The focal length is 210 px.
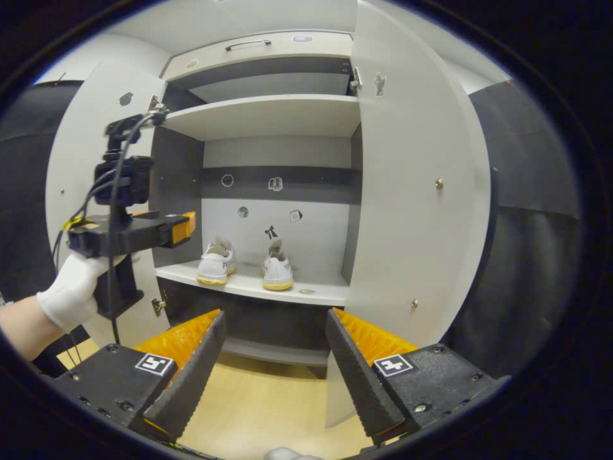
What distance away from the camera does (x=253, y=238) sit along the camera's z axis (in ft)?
2.204

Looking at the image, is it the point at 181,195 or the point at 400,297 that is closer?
the point at 400,297

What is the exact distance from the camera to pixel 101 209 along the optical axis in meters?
0.237

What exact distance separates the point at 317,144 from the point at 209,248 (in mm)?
485

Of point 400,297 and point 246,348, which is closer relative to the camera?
point 400,297

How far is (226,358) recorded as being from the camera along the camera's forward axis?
1.573 feet

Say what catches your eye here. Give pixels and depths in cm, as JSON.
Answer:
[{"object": "shoe cabinet", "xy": [260, 115], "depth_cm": 41.1}]

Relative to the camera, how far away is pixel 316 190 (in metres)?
0.635

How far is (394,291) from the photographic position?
18.1cm

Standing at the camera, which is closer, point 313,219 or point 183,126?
point 183,126

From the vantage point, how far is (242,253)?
2.239 ft

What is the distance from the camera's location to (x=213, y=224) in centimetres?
67.0

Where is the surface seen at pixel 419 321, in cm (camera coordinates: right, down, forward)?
(8.8, 7.4, 12.1)

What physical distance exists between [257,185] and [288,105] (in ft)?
1.112

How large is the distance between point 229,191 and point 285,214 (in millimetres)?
215

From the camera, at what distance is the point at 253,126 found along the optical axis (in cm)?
49.5

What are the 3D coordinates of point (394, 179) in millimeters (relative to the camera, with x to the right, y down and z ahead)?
(100, -63, 207)

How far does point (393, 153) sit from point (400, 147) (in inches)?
0.86
